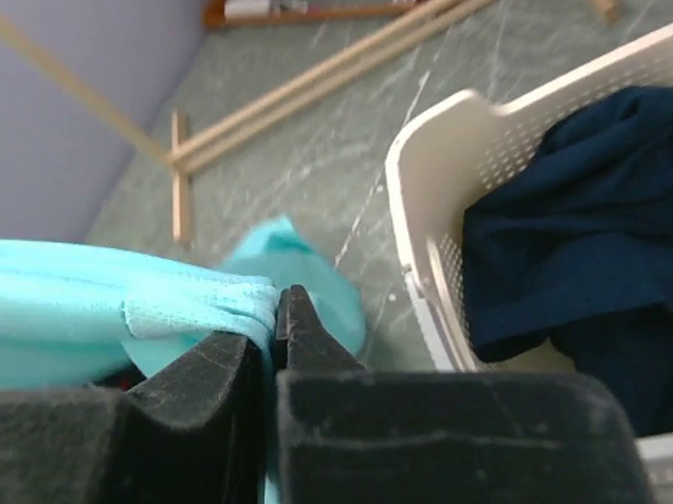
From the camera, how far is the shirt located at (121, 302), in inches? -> 5.3
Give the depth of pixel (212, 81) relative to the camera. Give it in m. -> 0.955
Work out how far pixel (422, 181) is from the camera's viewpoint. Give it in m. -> 0.435
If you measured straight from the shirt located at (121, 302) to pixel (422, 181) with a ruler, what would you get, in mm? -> 329
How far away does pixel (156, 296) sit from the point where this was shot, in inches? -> 5.2
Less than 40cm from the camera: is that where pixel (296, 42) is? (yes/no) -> no
